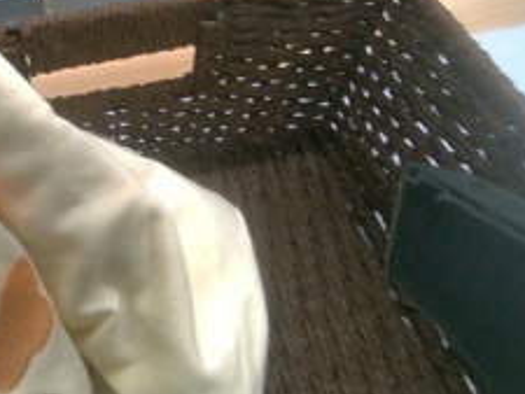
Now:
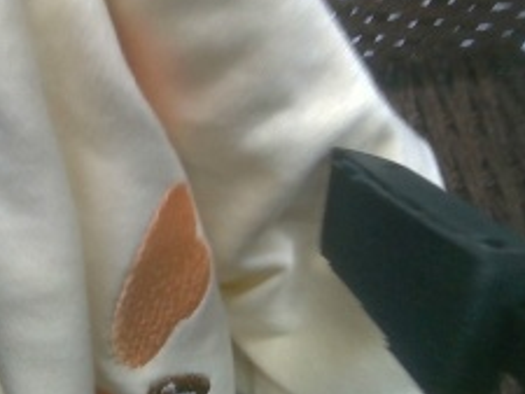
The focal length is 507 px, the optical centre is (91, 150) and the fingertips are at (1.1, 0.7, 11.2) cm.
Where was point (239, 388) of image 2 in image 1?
out of view
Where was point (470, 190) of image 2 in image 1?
[298, 241]
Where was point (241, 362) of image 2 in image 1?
out of view
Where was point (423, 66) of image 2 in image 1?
[263, 145]
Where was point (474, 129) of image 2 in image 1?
[301, 193]
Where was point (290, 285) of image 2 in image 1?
[123, 324]
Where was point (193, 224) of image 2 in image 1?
[35, 285]
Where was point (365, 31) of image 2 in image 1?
[211, 123]
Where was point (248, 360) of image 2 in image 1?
[111, 389]
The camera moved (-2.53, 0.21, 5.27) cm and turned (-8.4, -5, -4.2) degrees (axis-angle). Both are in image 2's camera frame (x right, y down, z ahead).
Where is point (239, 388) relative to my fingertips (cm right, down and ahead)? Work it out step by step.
In image 1: out of view, so can't triangulate
Depth ≈ 14.6 cm
Right of the camera = (x − centre x) × depth / focal length = (239 − 91) × 14.6 / 507 = 4.3 cm
Down from the camera = (y − centre y) × depth / focal length = (388 − 150) × 14.6 / 507 = 6.9 cm
Offset = (right, down, depth) − fingertips = (4.3, 6.9, 14.6) − (1.1, 0.7, 11.2) = (3.2, 6.2, 3.4) cm
Is that point where the fingertips would close? no
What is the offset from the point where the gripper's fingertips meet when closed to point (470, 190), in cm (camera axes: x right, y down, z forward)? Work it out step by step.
In image 1: (298, 241)
Lens distortion: small
With the camera's turn undone = (298, 241) rotated by (8.4, 5, 4.2) degrees = (343, 185)
Shift in x = 343 − 470 = -127 px
Pixels from centre = 343 − 91 = 252 px
Depth = (focal length × move right − pixels from centre × move ahead) / shift = (507 × (-2.53) − 252 × 5.27) / (-127) = (-1282.71 − 1328.04) / (-127) = -2610.75 / (-127) = 20.6 cm
Right of the camera ≈ 15.6 cm
Down from the camera ≈ 1.6 cm
Offset = (right, down, depth) − fingertips = (15.6, 1.6, 20.6) − (1.1, 0.7, 11.2) = (14.5, 0.9, 9.4) cm
Is that point where the fingertips would close? no
